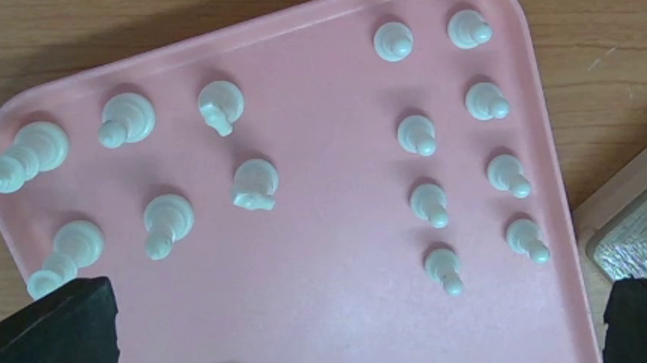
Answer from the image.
<question>Is the pink tray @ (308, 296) at a distance of less than 4.5 inches from the tips of the gripper fingers? Answer in JSON.</question>
<answer>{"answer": false}</answer>
